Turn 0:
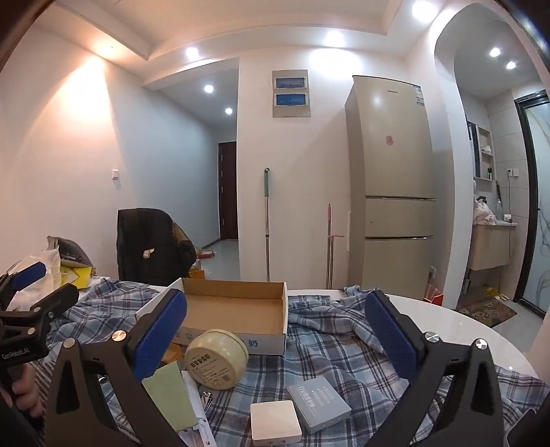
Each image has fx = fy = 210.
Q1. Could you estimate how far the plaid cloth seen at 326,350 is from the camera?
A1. Around 0.27 m.

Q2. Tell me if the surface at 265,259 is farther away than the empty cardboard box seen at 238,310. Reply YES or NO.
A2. YES.

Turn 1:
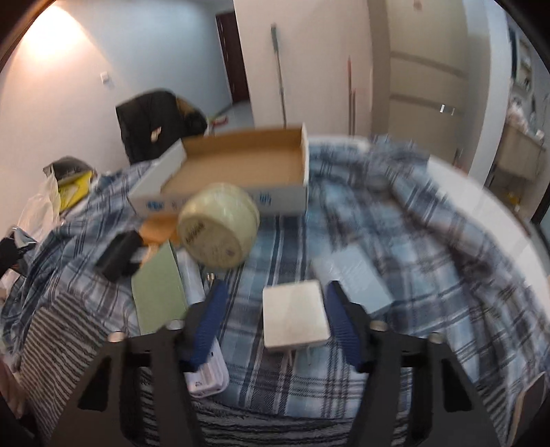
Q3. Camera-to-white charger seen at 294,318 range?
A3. Around 0.14 m.

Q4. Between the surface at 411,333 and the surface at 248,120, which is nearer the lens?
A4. The surface at 411,333.

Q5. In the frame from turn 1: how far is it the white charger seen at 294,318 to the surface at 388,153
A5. Around 0.29 m.

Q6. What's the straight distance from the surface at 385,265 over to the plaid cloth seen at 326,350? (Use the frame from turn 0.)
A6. Around 1.11 m.

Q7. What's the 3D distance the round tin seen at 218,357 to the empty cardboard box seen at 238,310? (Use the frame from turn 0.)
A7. Around 0.20 m.

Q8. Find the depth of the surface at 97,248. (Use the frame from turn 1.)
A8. Around 0.25 m.

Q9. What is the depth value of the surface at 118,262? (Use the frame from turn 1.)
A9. Around 0.19 m.

